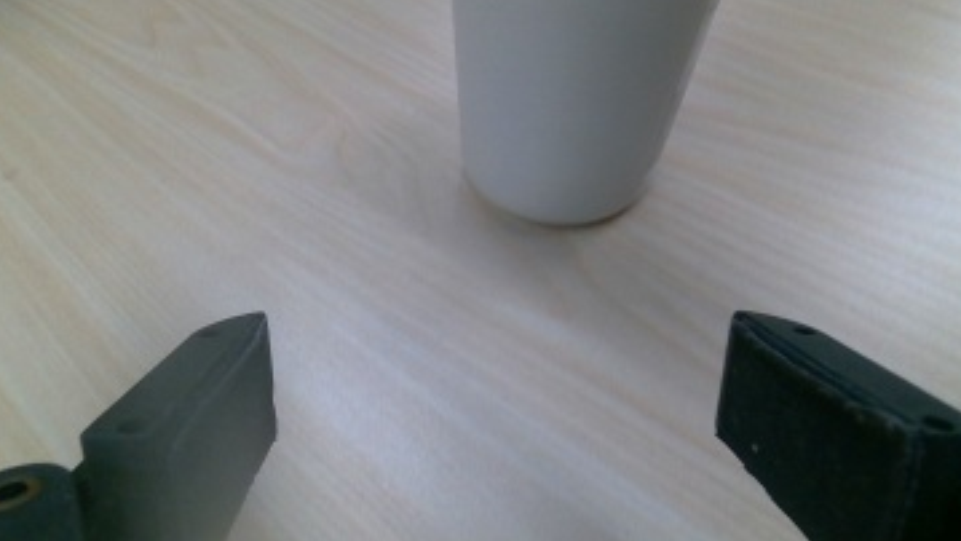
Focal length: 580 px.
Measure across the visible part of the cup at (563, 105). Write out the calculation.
True size ≈ 6.5 cm
Edges: (459, 105), (678, 105)
Size in the image = 678 - 459 = 219 px
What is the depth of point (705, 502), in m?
0.150
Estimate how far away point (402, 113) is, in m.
0.242
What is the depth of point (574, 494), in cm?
15.3
